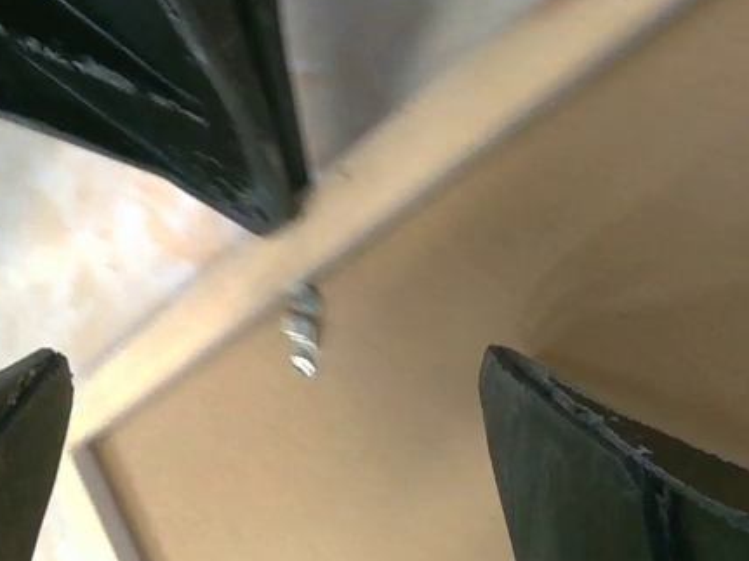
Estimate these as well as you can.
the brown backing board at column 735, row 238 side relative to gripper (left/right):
right
